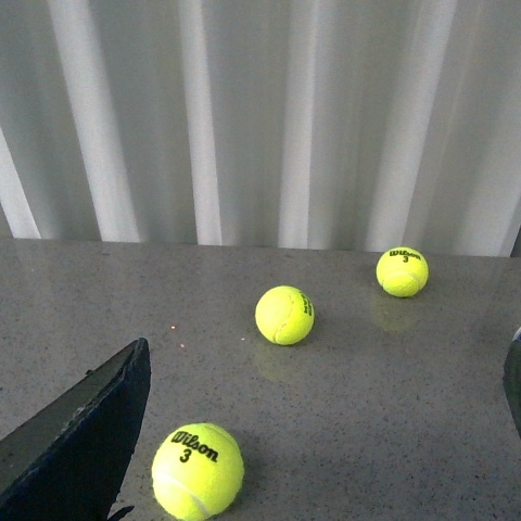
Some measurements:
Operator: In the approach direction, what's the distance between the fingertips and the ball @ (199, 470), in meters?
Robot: Estimated 0.12 meters.
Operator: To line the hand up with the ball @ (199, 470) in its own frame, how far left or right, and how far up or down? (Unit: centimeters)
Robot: It's 7 centimeters left and 21 centimeters down in the gripper's frame.
